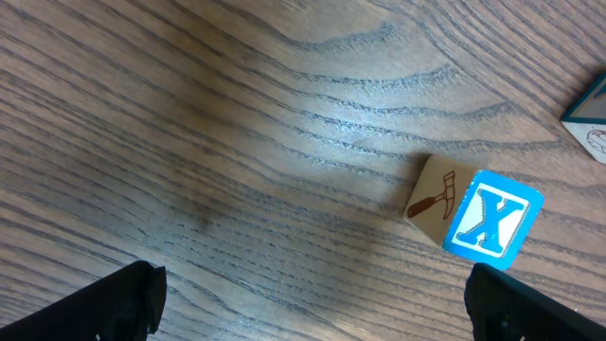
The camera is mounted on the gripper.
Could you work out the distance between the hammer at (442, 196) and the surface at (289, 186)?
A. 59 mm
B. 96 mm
A. 59 mm

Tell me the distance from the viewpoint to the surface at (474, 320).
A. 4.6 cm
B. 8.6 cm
B. 8.6 cm

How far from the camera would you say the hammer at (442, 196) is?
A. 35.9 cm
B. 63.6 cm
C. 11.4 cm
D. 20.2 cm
C. 11.4 cm

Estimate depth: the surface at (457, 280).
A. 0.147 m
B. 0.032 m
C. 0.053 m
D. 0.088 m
A. 0.147 m

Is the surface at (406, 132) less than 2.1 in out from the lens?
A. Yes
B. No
B. No

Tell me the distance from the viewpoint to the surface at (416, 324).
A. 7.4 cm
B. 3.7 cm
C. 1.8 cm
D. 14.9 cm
D. 14.9 cm

